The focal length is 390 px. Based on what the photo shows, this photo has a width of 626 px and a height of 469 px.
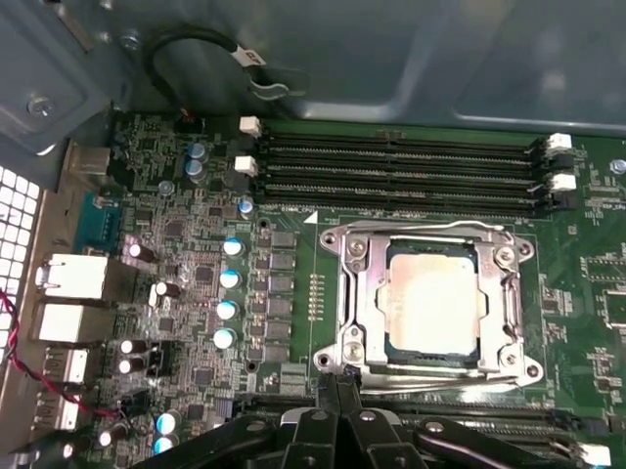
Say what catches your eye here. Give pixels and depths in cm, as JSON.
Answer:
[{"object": "green motherboard", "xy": [294, 294], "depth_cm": 18.1}, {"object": "cpu", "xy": [430, 302], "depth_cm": 17.3}]

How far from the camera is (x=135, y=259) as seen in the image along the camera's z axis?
0.184 m

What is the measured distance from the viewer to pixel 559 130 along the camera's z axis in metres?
0.199

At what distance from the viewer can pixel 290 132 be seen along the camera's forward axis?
7.77 inches

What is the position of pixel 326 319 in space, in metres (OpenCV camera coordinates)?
(0.007, 0.037, 0.178)

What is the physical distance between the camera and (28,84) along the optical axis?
119 millimetres

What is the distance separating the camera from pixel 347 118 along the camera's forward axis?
7.97 inches

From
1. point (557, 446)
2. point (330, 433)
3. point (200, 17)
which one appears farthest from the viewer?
point (557, 446)

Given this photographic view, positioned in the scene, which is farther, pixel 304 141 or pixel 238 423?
pixel 304 141

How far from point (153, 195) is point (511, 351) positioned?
0.598 feet

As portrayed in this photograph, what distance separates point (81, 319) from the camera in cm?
15.1

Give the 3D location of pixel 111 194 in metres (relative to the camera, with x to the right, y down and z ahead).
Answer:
(-0.098, -0.022, 0.189)

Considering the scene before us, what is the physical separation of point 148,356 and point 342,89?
14.8 cm

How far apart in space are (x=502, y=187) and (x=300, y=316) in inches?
4.60

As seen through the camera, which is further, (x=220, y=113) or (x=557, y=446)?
(x=220, y=113)

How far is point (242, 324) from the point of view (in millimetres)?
178

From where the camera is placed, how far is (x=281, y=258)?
0.584 ft

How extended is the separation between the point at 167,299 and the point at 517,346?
0.160 metres
